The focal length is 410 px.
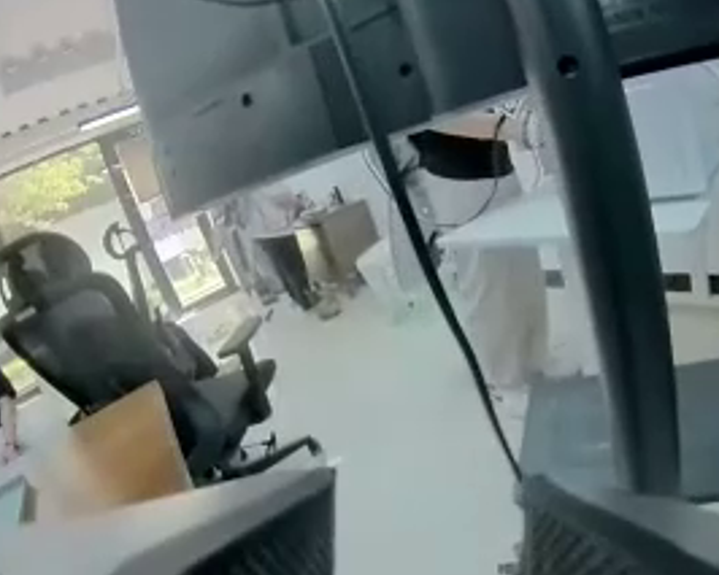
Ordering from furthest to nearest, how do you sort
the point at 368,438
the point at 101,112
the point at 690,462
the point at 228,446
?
the point at 101,112 > the point at 368,438 > the point at 228,446 > the point at 690,462

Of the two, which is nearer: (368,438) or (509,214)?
(509,214)

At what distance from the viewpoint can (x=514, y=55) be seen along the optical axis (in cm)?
25.4

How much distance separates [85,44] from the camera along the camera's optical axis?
2918 mm

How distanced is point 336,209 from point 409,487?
99.67 inches

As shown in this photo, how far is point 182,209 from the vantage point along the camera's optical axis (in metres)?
0.51

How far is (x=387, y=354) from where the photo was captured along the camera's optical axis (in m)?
2.25

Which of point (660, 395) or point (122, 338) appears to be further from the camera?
point (122, 338)

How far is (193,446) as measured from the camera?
1.11m

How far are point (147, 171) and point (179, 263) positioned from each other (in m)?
1.09

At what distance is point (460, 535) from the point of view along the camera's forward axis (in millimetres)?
1023

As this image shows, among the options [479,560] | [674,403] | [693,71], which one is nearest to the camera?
[674,403]

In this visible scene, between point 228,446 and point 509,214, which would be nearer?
point 509,214

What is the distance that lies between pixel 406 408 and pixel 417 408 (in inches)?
2.09

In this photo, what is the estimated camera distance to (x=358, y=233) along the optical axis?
348.7cm

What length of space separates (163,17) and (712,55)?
0.57 meters

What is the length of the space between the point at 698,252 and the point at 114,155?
206.97 inches

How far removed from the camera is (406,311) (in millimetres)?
2613

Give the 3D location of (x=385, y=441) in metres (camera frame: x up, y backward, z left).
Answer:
(-0.611, -1.569, -0.090)

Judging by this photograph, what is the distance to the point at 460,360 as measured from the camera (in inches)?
74.26

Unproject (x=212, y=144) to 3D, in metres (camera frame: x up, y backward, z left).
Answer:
(0.155, -0.432, 0.165)

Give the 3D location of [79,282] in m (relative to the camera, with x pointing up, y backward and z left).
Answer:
(0.007, -0.920, 0.678)

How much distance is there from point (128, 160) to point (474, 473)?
469.3 centimetres
